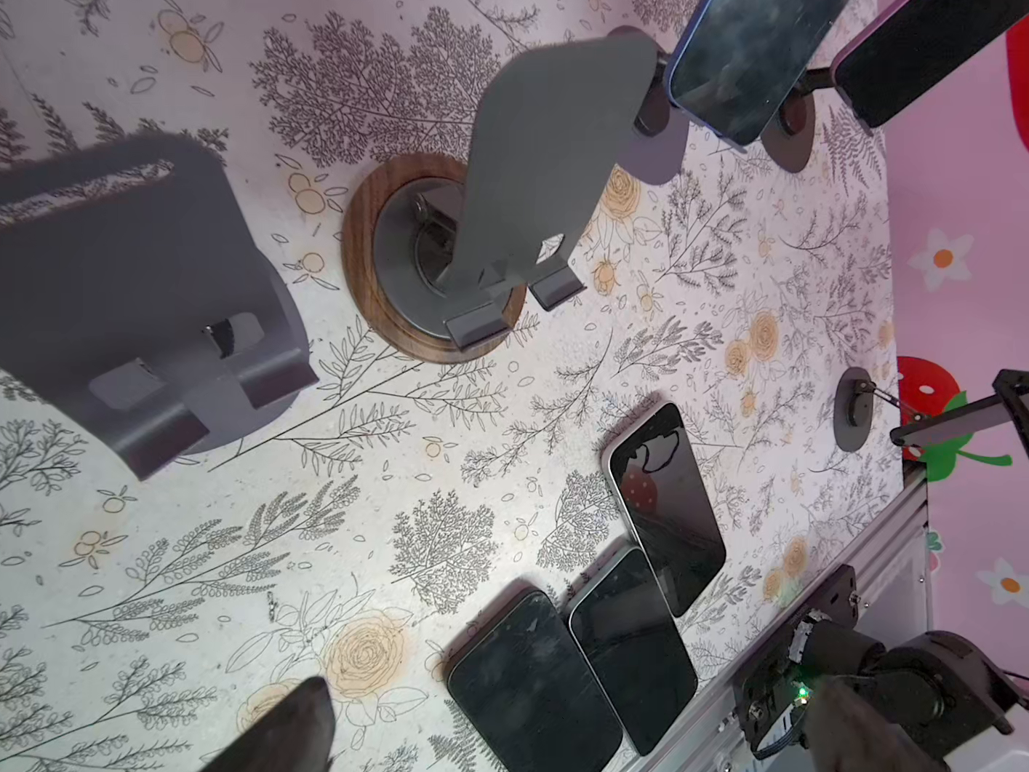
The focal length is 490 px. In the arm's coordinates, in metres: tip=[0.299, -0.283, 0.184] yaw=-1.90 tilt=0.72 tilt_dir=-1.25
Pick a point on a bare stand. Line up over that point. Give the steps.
Bare stand: pixel (545, 156)
Where the gripper would land: (360, 521)
Gap right in the picture ≈ 0.031 m
Gap up in the picture ≈ 0.125 m
Picture right, in the arm's axes = (cos(yaw), sin(yaw)) = (cos(-1.90), sin(-1.90)) = (-0.323, -0.946)
Picture up, in the arm's axes = (-sin(yaw), cos(yaw)) = (0.946, -0.323)
Move = gap right × picture right + gap up × picture up = 0.031 × (-0.323, -0.946) + 0.125 × (0.946, -0.323) = (0.108, -0.070) m
Target = tip + move = (0.299, -0.283) + (0.108, -0.070) = (0.407, -0.353) m
Distance to move = √(0.108² + (-0.070)²) = 0.129 m
Lined up before moving (within 0.02 m)? 0.129 ≥ 0.02, so no
